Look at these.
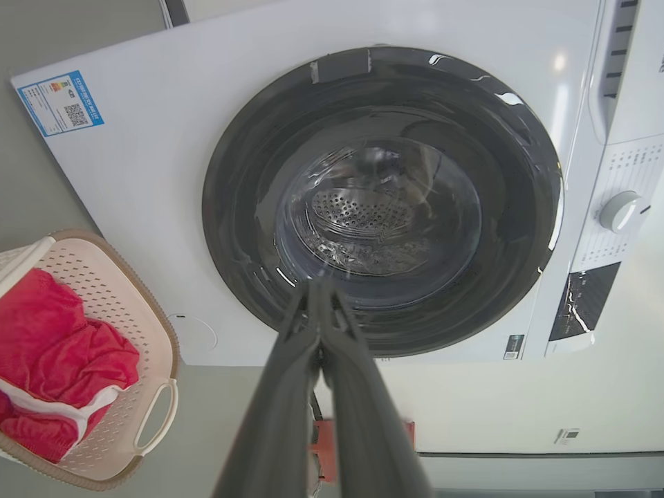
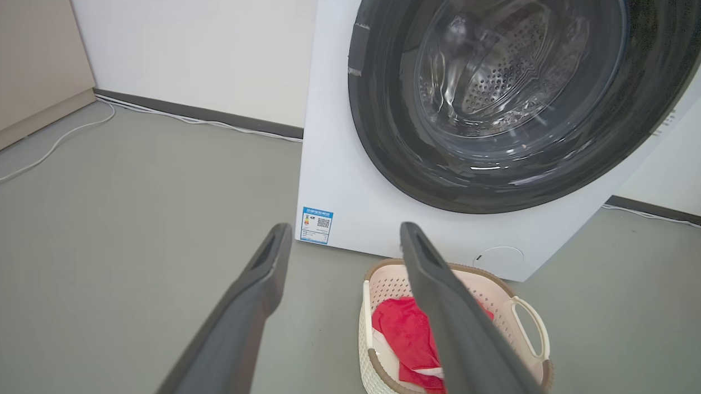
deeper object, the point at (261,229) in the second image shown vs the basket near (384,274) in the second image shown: The point at (261,229) in the second image shown
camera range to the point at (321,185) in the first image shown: 50 centimetres
